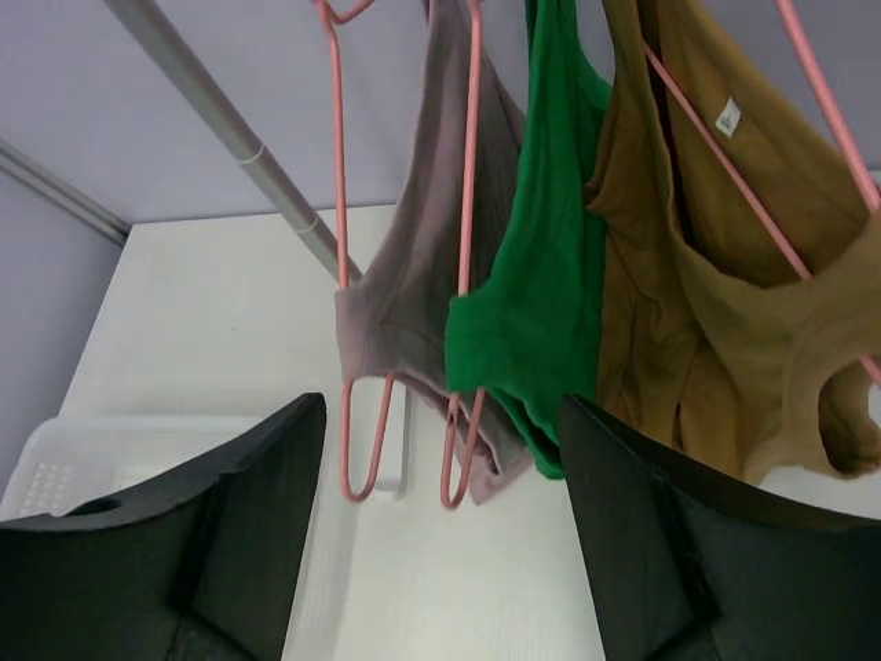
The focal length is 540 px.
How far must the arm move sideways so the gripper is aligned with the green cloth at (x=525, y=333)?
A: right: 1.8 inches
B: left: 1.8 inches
A
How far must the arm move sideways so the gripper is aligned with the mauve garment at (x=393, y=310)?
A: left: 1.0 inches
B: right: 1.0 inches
A
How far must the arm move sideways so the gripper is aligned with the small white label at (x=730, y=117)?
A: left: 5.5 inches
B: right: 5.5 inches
B
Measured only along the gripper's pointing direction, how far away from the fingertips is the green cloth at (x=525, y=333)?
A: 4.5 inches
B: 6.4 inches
A
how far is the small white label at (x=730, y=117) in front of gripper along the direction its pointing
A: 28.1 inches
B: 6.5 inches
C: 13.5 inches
B
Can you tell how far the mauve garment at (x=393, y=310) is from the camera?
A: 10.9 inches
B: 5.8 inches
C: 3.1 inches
A
